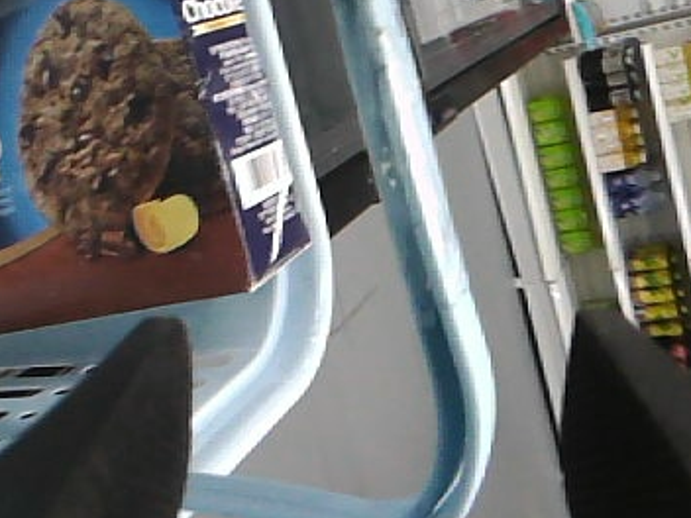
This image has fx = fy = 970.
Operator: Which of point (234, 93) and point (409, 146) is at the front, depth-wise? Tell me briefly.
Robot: Point (409, 146).
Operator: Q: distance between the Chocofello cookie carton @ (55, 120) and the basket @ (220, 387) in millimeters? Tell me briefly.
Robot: It's about 99 mm.
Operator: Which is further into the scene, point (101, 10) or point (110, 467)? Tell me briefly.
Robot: That's point (101, 10).
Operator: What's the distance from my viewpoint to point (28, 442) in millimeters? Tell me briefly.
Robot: It's roughly 90 mm from the lens.
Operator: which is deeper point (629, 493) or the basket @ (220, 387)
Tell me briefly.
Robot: The basket @ (220, 387), by depth.
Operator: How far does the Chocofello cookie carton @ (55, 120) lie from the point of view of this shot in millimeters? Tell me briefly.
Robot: 309 mm or so.
